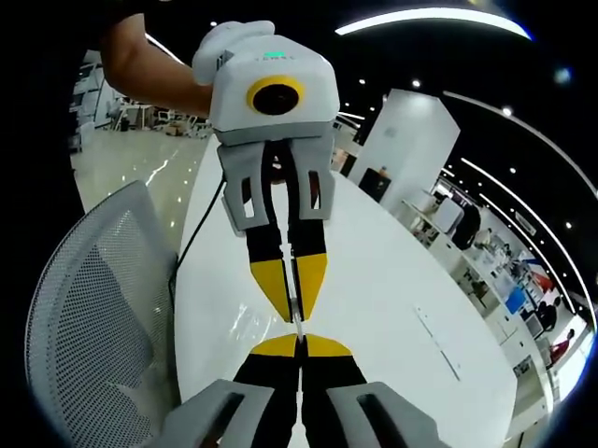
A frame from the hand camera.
### At what distance from the camera does the spot at pixel (391, 158) appear? Report lengths in cm. Round it. Spell it out.
Two hundred twenty-eight centimetres.

### What's the depth of the spot at pixel (411, 340) in this frame? Report lengths in cm. Round it. Spell it out.
Thirty-eight centimetres.

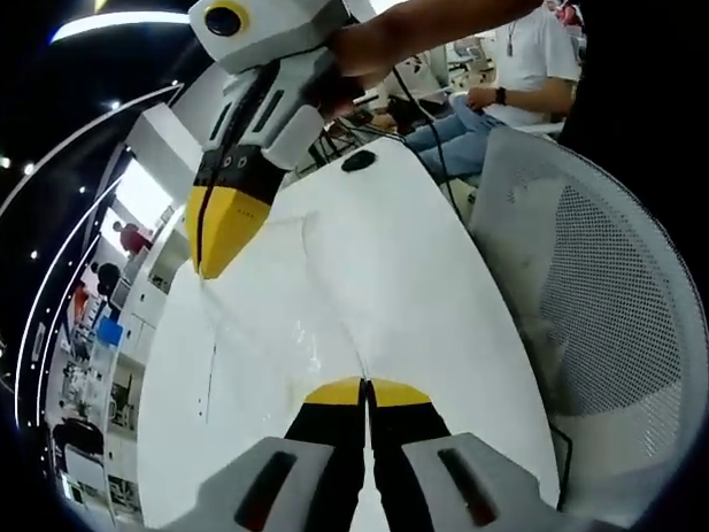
### At what distance from the camera does the spot at pixel (303, 468) appear? Report lengths in cm. Round it. Spell it out.
Four centimetres.

### What's the depth of the spot at pixel (370, 462) in this frame? Report lengths in cm. Round it. Spell it out.
Twenty-two centimetres.

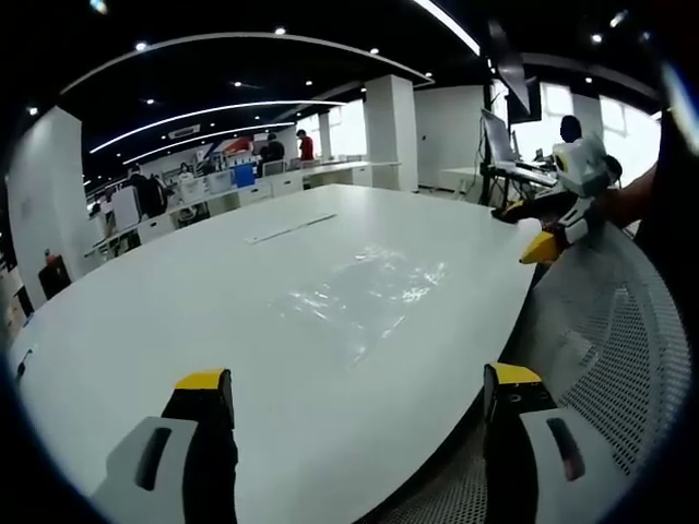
### At what distance from the camera does the spot at pixel (405, 278) appear? Report lengths in cm. Round it. Spell it out.
Thirty-seven centimetres.

### What's the depth of the spot at pixel (351, 261) in this frame? Report lengths in cm. Round it. Spell it out.
Forty-five centimetres.

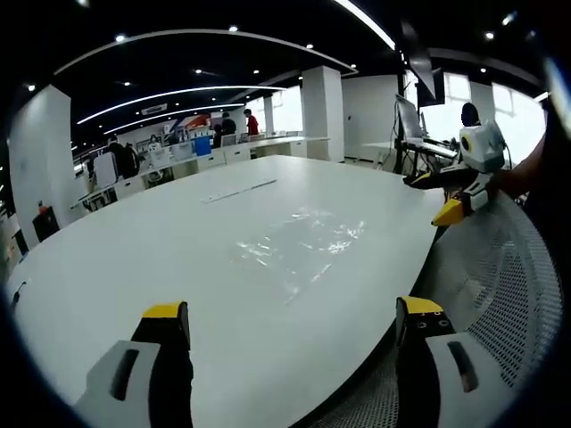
### At what distance from the camera does the spot at pixel (367, 145) appear? Report lengths in cm. Round it. Spell it out.
Two hundred twenty-nine centimetres.

### What's the depth of the spot at pixel (370, 119) in this frame? Report lengths in cm. Round it. Spell it out.
Four hundred twenty centimetres.

